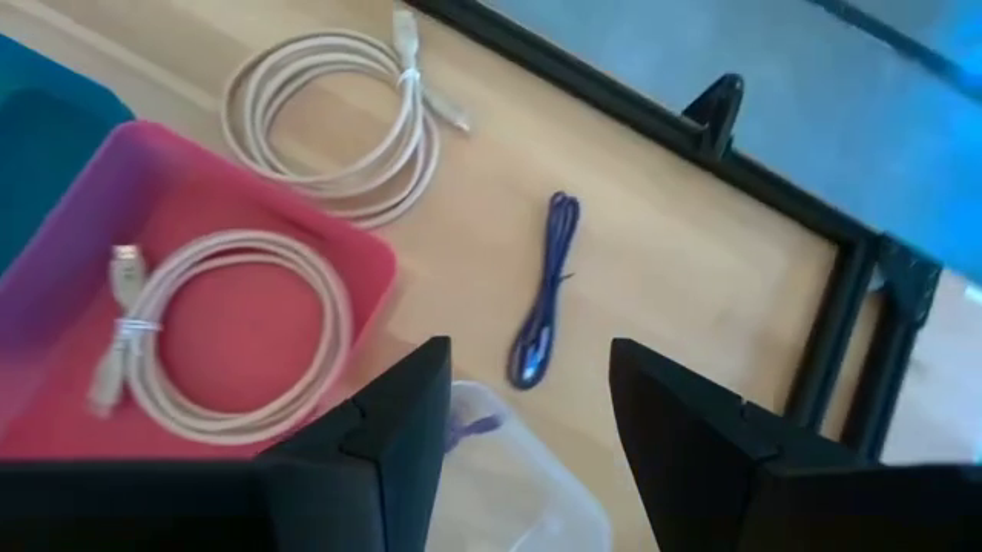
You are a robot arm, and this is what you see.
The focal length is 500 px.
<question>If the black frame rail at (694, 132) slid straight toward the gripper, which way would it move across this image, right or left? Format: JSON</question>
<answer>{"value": "left"}</answer>
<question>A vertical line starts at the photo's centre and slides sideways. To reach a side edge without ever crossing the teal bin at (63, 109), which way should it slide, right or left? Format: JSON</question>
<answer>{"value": "right"}</answer>
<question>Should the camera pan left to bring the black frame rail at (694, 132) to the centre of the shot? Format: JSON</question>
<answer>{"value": "no"}</answer>
